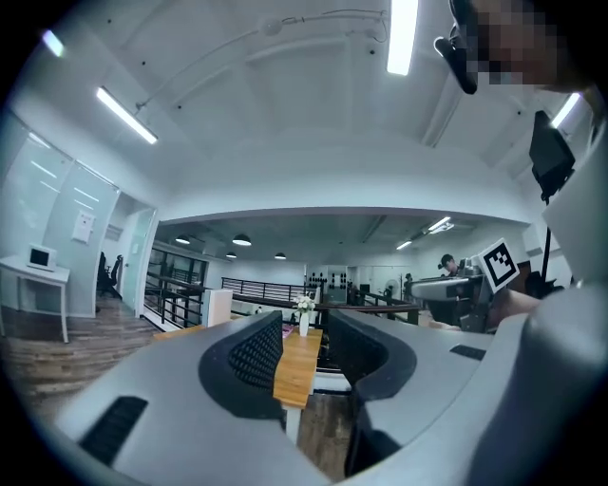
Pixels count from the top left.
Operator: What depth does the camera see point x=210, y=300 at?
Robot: 101.0 centimetres.
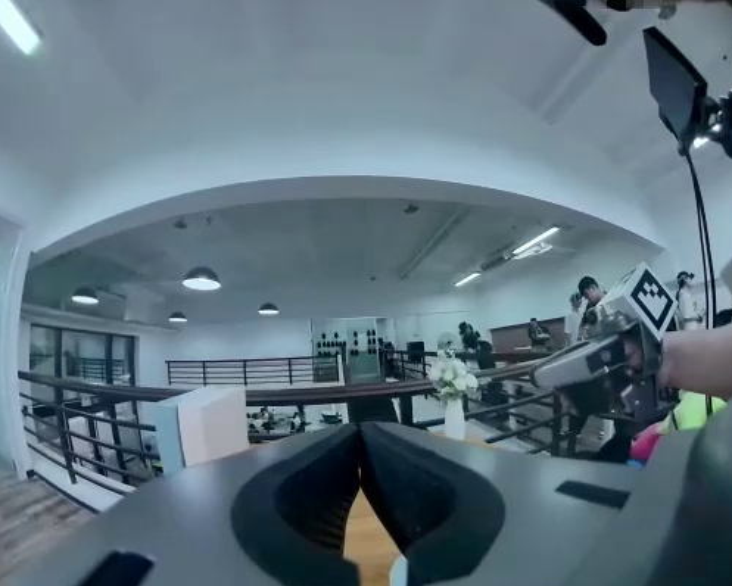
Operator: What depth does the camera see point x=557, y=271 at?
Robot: 436.3 centimetres.
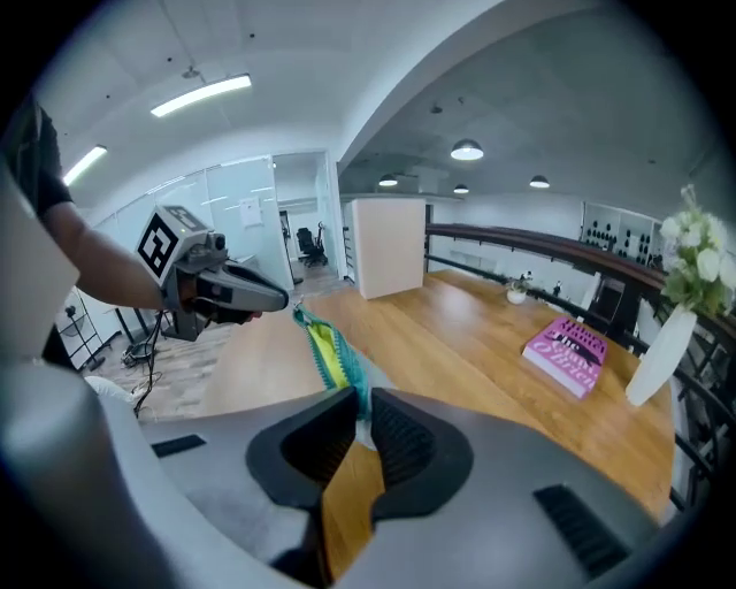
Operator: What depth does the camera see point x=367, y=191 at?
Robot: 470.3 centimetres.
